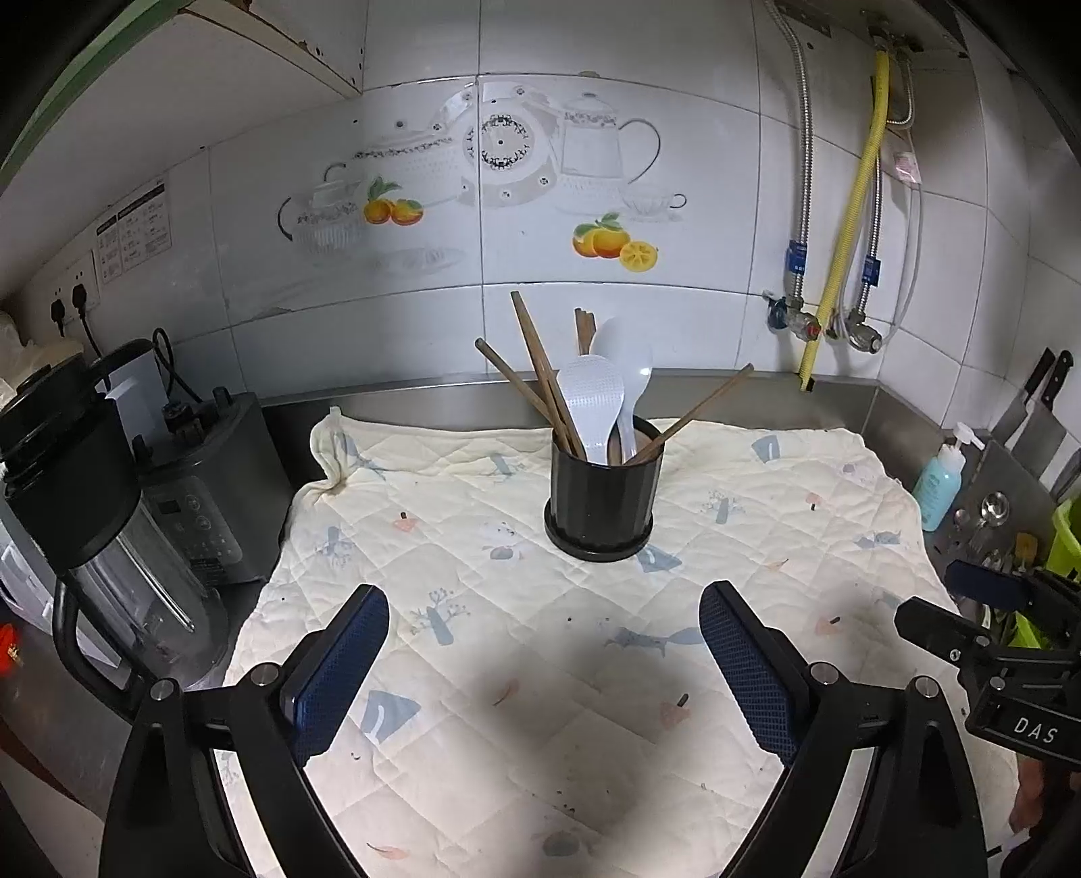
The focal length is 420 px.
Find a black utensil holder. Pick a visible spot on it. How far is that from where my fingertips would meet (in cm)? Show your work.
Where the fingertips would meet: at (540, 577), depth ≈ 13.1 cm
Black utensil holder: at (598, 513), depth ≈ 36.5 cm
Ahead = object depth - fingertip depth = 36.5 - 13.1 = 23.4 cm
Right of the fingertips ≈ 5.1 cm
Down from the fingertips ≈ 0.5 cm
Distance = √(ahead² + right² + down²) = √(23.4² + 5.1² + 0.5²) = 24.0 cm
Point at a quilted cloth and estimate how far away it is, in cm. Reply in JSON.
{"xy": [546, 714], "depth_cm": 26.8}
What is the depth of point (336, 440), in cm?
45.4
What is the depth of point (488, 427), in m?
0.496
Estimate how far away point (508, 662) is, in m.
0.305
